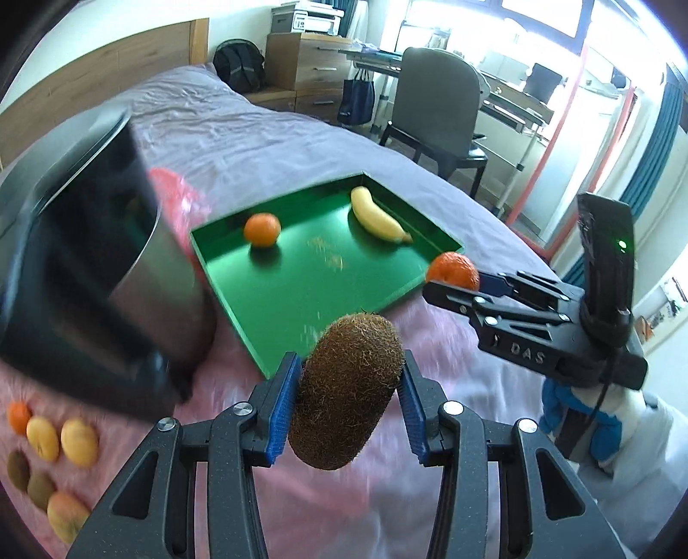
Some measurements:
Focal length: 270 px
Is the spot at (357,67) in front of the spot at (263,309), as seen from the camera?

no

Is the spot at (313,154) in front of the spot at (479,128), as seen from the camera?

yes

Is the spot at (393,357) in front of the spot at (488,426), as seen from the camera?

no

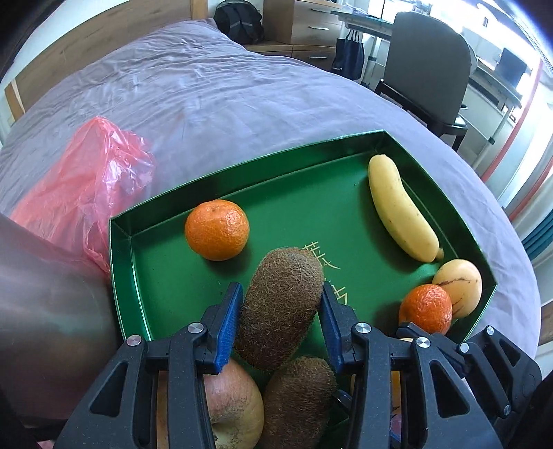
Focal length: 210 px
Is the spot at (156,196) in front of the spot at (201,353), as seen from the camera?

no

Is the spot at (225,166) in front of the spot at (231,258), as seen from the camera?

no

Is the spot at (248,305) in front of the spot at (422,263), as seen from the camera?

yes

